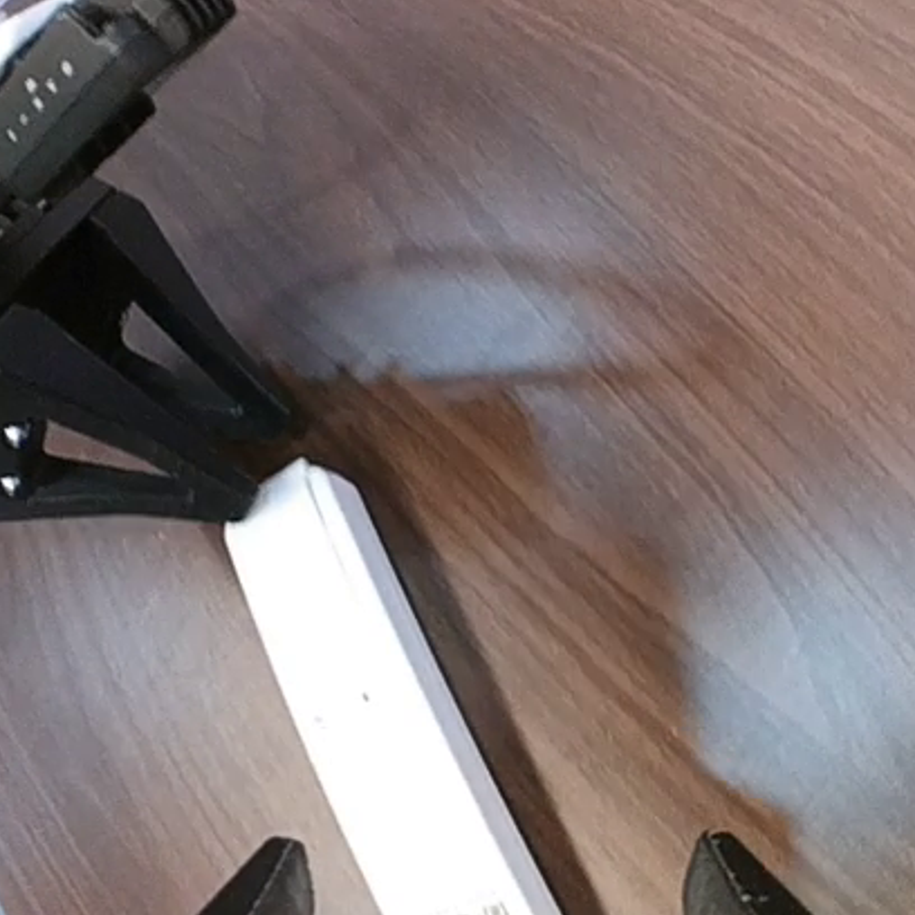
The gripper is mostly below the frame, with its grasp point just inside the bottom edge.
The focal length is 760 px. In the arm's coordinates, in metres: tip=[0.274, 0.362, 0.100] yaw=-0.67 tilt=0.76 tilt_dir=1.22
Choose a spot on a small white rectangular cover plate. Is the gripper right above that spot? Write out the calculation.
Small white rectangular cover plate: pixel (467, 907)
Going straight down, the gripper lands at: (600, 795)
Offset right in the picture ~ -0.028 m
Offset up in the picture ~ -0.025 m
Picture right, in the arm's axes = (cos(yaw), sin(yaw)) = (cos(-0.67), sin(-0.67)) = (0.784, -0.621)
Picture up, in the arm's axes = (-sin(yaw), cos(yaw)) = (0.621, 0.784)
Move = offset right * picture right + offset up * picture up = -0.028 * (0.784, -0.621) + (-0.025) * (0.621, 0.784) = (-0.037, -0.002) m
Goal = tip + move = (0.274, 0.362) + (-0.037, -0.002) = (0.237, 0.360) m
Distance to move = sqrt((-0.037)**2 + (-0.002)**2) = 0.037 m
Lined up (within 0.02 m)? 0.037 >= 0.02, so no
